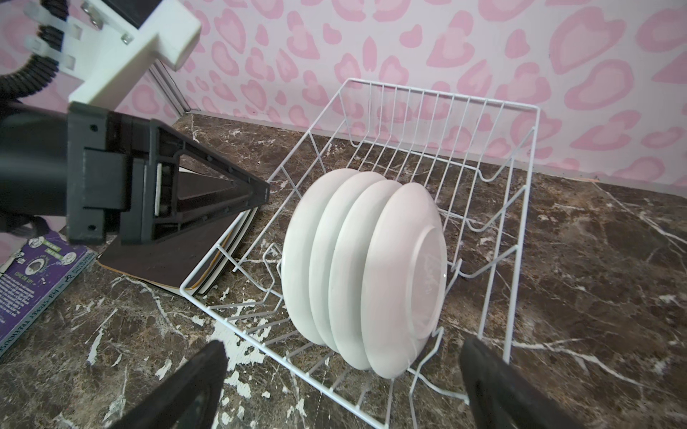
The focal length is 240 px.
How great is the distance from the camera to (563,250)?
36.4 cm

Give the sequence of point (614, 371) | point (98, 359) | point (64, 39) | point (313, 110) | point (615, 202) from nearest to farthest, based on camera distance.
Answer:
1. point (64, 39)
2. point (614, 371)
3. point (98, 359)
4. point (615, 202)
5. point (313, 110)

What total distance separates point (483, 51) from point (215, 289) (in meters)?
0.559

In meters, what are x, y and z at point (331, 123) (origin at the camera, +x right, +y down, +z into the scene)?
(-0.024, -0.209, 0.586)

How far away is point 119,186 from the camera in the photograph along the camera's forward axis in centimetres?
12.7

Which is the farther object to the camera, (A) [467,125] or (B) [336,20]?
(A) [467,125]

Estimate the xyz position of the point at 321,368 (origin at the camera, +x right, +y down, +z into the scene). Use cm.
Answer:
(-2.6, 18.9, 31.6)

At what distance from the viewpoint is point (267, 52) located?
0.514 meters

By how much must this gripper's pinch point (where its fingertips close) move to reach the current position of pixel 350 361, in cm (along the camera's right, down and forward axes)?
(0.9, 7.8, 13.0)

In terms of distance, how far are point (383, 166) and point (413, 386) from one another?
1.174 feet

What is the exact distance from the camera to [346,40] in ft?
1.440

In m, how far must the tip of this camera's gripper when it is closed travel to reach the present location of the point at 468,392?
0.049

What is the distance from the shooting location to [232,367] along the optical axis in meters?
0.328

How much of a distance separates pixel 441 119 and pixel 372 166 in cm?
16.1

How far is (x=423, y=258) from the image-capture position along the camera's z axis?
0.247 m

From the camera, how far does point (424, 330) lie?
256 mm

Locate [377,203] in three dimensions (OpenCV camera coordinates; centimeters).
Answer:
(3.5, -1.1, 23.2)

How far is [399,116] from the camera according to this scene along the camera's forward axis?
0.506 meters

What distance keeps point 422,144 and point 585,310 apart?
36.6 centimetres

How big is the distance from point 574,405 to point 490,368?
1.088 ft

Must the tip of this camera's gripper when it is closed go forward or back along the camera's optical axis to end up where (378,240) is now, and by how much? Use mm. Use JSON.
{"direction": "forward", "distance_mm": 112}

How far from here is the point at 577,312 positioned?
31.7 centimetres

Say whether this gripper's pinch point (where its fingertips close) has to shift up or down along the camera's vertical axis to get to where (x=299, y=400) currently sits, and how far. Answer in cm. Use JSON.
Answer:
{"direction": "down", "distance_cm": 16.7}

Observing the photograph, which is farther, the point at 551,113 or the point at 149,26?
the point at 551,113

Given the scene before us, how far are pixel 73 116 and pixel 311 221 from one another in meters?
0.156

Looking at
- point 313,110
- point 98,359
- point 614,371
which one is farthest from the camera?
point 313,110

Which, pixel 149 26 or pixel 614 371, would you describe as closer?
pixel 149 26
